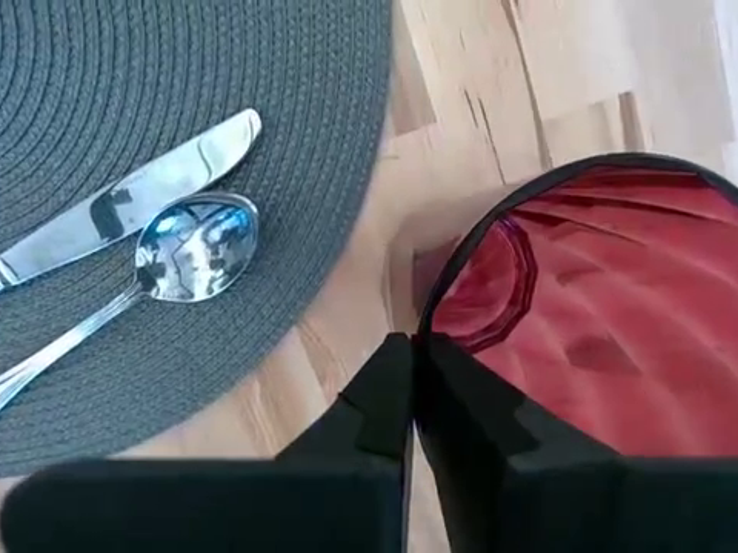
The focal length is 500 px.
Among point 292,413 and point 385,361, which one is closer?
point 385,361

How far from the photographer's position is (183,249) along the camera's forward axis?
0.186 meters

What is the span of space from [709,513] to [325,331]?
191 millimetres

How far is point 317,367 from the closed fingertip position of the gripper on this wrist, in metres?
0.121

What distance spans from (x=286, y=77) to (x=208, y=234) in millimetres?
70

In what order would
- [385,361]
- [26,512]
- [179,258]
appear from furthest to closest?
[179,258]
[385,361]
[26,512]

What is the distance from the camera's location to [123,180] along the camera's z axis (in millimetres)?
194

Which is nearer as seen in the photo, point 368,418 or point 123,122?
point 368,418

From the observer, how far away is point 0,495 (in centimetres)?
21.6

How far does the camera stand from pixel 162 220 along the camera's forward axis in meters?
0.187

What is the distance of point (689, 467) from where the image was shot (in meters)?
0.035

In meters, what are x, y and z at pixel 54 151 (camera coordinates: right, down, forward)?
(-0.121, -0.049, 0.192)

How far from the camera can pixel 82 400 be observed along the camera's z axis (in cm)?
21.2

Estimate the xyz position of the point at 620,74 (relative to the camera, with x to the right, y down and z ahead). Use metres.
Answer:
(0.108, -0.087, 0.212)

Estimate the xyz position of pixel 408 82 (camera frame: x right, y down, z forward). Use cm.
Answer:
(1.6, -7.9, 20.2)

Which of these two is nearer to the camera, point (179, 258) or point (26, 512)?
point (26, 512)

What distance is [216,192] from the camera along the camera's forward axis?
0.184m

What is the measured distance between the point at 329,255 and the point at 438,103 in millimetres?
78

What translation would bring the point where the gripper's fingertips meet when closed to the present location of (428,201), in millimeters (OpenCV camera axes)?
(14, -51, 104)

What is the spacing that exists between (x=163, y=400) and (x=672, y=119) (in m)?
0.257

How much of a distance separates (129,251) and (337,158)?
3.67 inches

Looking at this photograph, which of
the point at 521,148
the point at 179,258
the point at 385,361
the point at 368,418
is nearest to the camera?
the point at 368,418

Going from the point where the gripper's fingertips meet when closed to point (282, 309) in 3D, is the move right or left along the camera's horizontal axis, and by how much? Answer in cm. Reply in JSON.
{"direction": "left", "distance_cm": 4.9}

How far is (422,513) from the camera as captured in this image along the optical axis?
245 millimetres

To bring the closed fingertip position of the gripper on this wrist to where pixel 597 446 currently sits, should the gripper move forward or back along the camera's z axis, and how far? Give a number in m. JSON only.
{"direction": "back", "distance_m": 0.049}

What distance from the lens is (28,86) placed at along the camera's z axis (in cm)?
18.5

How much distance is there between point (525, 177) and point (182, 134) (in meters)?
0.144
